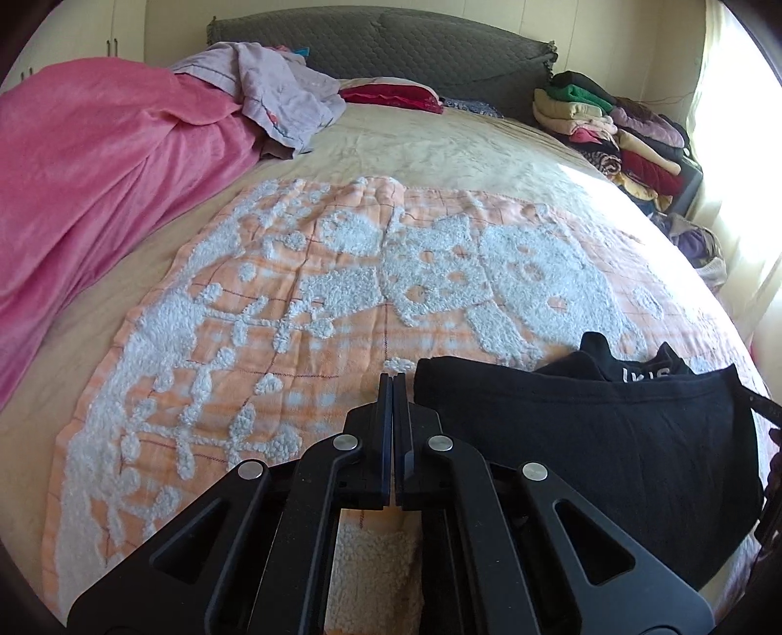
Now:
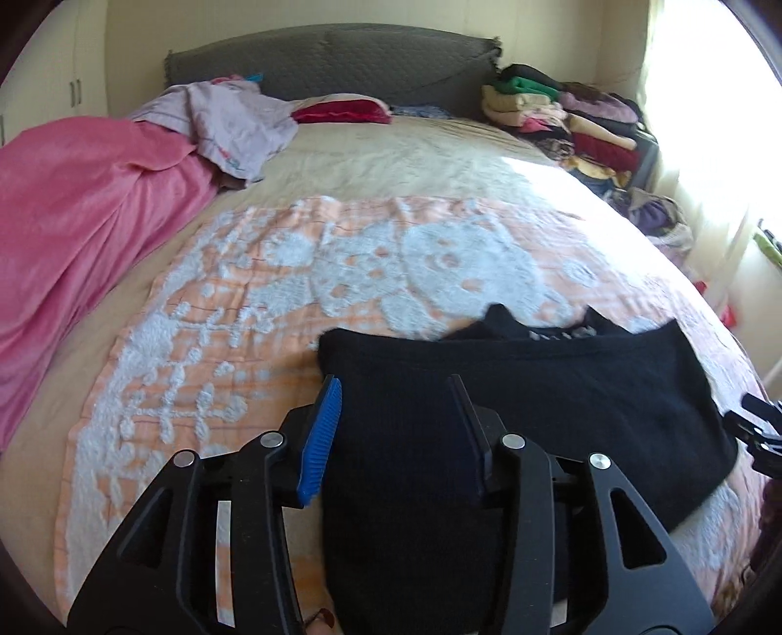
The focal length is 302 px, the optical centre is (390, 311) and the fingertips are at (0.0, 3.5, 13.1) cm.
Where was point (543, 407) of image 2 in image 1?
[639, 457]
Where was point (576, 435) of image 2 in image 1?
[664, 489]
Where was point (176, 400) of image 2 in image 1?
[199, 422]
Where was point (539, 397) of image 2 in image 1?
[635, 445]
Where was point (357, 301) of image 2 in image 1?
[438, 309]
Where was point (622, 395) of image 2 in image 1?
[698, 447]
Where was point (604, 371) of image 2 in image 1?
[685, 419]
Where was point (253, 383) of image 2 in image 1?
[312, 411]
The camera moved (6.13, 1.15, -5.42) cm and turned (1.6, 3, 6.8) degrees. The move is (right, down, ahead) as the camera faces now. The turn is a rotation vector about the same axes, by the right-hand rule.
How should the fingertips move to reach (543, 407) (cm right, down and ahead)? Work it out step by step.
Same point in image 1: (639, 457)
Lens distortion: too large to triangulate
Estimated depth ≈ 20.4 cm
Right of the camera ≈ 11.8 cm
Down from the camera ≈ 7.5 cm
From the fingertips = (right, down, depth) − fingertips = (11.8, 7.5, 20.4) − (0.0, 3.5, 13.1) = (11.8, 4.0, 7.3) cm
Is that point where the fingertips would close? no
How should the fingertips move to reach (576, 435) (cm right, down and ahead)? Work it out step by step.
Same point in image 1: (664, 489)
Lens distortion: too large to triangulate
Estimated depth ≈ 18.3 cm
Right of the camera ≈ 14.2 cm
Down from the camera ≈ 9.5 cm
From the fingertips = (right, down, depth) − fingertips = (14.2, 9.5, 18.3) − (0.0, 3.5, 13.1) = (14.2, 6.0, 5.2) cm
Is that point where the fingertips would close? no
